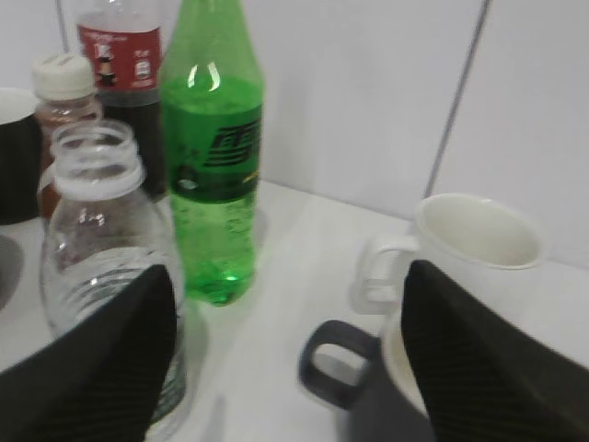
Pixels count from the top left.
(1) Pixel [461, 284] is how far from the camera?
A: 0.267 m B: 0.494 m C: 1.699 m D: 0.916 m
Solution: A
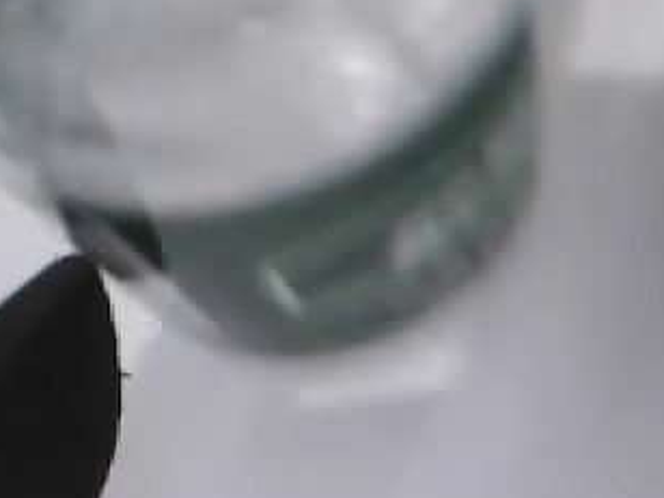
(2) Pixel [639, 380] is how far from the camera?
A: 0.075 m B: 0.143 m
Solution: B
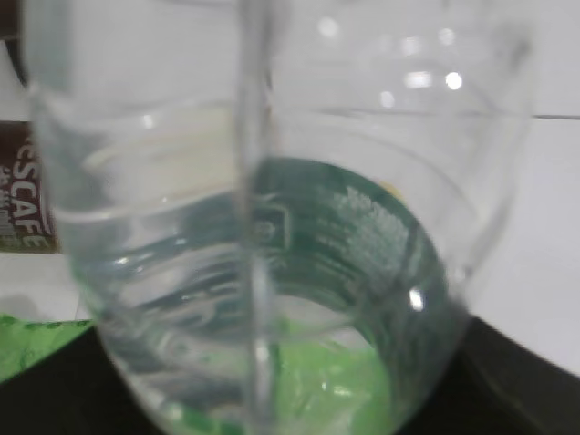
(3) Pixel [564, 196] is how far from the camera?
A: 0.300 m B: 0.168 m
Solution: A
